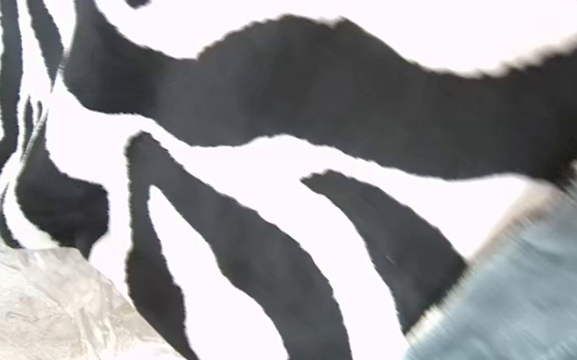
In the comparison between pixel (108,61) and pixel (79,351), the closer to the camera is pixel (108,61).
The depth of pixel (353,342) is 209 mm.
Of pixel (416,207) and pixel (55,114), nearest the camera position is pixel (416,207).
The camera is separated from pixel (12,280) by 425 mm.
